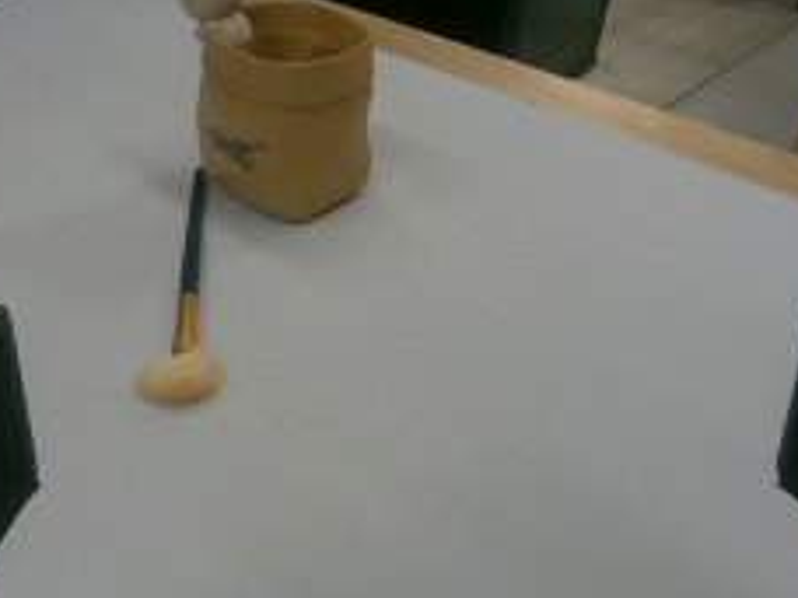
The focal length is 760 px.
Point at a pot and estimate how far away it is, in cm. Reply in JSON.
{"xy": [288, 106], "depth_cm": 31.9}
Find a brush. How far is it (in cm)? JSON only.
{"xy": [183, 292], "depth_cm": 30.8}
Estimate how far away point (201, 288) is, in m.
0.320
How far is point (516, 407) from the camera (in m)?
0.271
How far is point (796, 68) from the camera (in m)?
2.421
